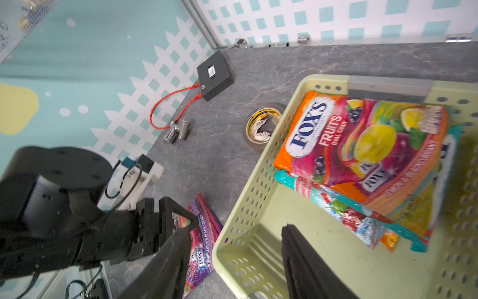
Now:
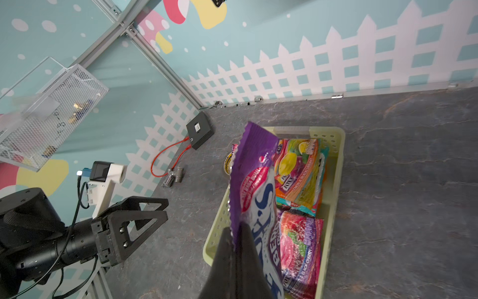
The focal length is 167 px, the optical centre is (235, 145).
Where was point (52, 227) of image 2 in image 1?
moved
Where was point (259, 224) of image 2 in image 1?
moved
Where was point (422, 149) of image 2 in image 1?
out of view
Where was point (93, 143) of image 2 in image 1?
[72, 72]
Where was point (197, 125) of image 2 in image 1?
[211, 68]
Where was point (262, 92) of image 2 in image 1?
[312, 28]
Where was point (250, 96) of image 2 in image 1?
[292, 33]
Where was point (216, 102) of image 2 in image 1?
[240, 41]
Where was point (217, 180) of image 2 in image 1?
[234, 146]
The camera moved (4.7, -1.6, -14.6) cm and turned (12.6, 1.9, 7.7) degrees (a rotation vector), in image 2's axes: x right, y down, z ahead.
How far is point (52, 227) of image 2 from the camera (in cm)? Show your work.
Match in image 1: it moved, so can't triangulate
Estimated depth ≈ 25.2 cm
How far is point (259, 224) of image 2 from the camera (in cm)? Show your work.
Match in image 1: it moved, so can't triangulate
Estimated depth ≈ 9.7 cm
